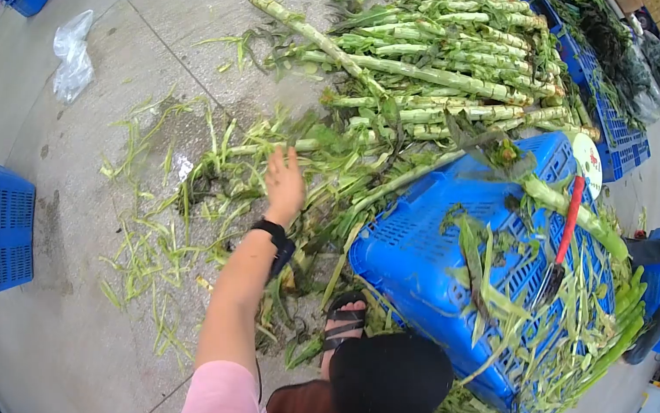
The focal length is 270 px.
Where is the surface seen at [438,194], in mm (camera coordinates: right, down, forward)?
(253, -27, 589)

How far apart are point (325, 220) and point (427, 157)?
0.298m

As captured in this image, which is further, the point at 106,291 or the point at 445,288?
the point at 106,291

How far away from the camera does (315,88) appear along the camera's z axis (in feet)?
2.134

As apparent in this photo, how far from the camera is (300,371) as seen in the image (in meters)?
0.622

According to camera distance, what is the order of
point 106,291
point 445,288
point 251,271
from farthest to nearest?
point 106,291 > point 251,271 > point 445,288

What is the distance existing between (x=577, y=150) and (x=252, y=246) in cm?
92.3

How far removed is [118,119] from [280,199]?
630 mm

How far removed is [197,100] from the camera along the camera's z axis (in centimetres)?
62.2

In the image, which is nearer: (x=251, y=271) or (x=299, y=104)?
(x=251, y=271)

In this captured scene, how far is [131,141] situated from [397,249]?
0.778 m

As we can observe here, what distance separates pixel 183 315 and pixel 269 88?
2.120 feet

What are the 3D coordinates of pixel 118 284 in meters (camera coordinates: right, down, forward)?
(-0.632, 0.239, 0.585)

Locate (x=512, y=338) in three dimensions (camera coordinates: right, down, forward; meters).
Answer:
(0.270, 0.203, 0.296)

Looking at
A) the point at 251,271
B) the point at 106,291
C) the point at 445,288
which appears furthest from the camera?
the point at 106,291

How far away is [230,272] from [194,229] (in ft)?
1.176

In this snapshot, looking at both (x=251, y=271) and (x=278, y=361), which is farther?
(x=278, y=361)

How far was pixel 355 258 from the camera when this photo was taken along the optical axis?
2.045 feet

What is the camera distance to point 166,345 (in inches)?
23.41

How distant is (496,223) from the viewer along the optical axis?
0.983 ft

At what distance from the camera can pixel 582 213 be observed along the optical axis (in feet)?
0.920

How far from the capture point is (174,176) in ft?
2.005

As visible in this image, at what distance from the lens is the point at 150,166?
1.979 ft
